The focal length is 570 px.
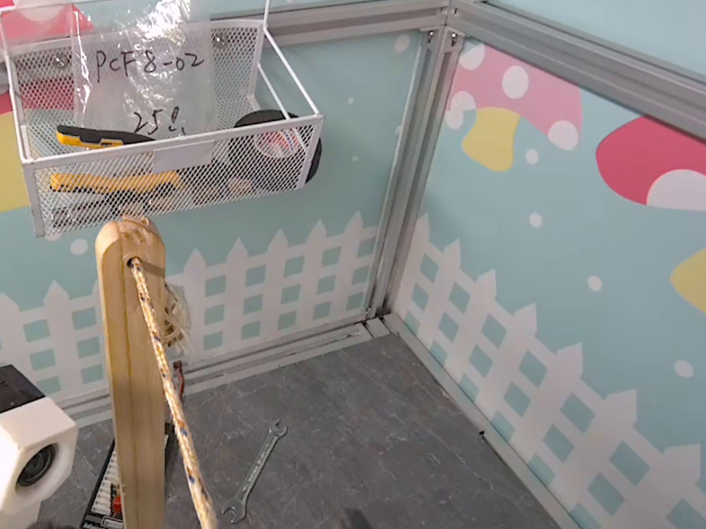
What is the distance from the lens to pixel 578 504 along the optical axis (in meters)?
0.73

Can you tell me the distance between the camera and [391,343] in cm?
85.6

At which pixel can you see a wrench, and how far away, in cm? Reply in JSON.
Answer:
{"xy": [254, 471], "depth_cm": 65.6}

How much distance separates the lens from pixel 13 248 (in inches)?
21.66

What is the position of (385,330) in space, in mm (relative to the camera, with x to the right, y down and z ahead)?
(36, 89, 886)

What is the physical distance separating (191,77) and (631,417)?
0.52m

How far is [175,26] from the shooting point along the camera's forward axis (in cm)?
45.5

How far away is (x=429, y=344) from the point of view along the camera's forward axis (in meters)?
0.88

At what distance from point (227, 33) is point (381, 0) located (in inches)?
7.82

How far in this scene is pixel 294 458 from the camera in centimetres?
68.2

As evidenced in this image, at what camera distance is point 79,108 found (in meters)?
0.44

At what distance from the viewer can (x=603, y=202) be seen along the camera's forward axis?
0.63m

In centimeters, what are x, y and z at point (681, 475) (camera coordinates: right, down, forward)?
(27.9, 17.6, 62.9)

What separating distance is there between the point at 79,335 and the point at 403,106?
0.49m

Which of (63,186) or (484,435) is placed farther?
(484,435)

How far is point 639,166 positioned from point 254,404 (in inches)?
18.18

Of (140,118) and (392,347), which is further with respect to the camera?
(392,347)

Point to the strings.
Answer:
(178, 419)

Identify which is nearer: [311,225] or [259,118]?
[259,118]
